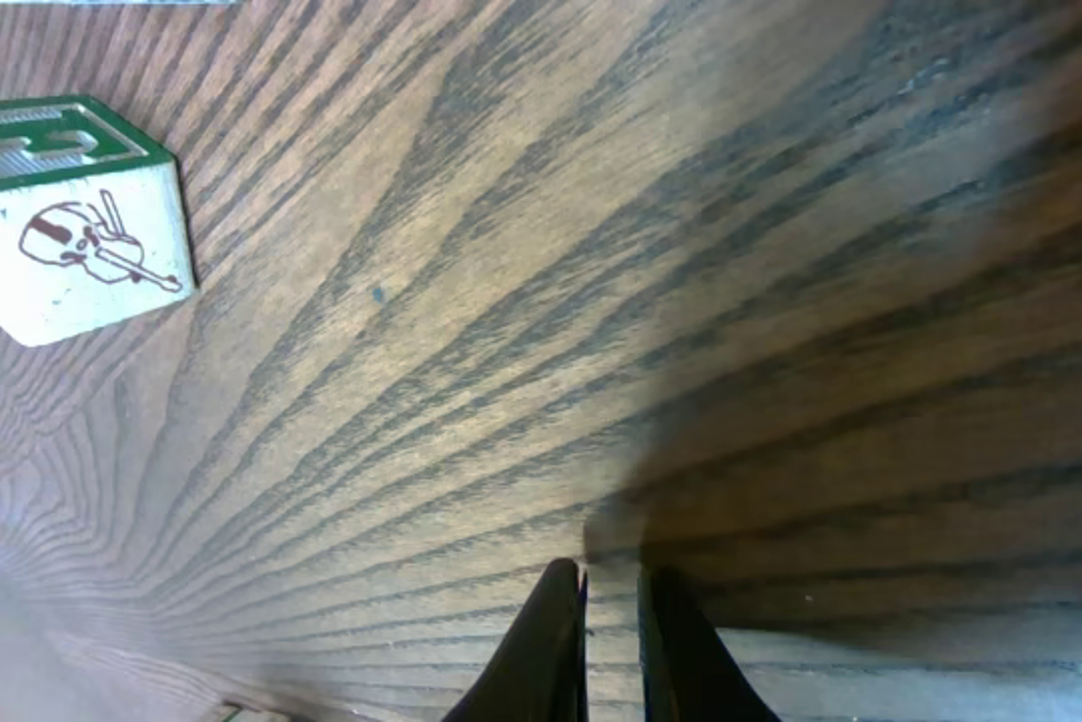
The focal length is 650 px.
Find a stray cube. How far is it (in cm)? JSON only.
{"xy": [91, 227], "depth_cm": 11.0}
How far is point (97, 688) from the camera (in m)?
0.566
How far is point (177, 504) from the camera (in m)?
0.209
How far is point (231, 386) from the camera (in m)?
0.147
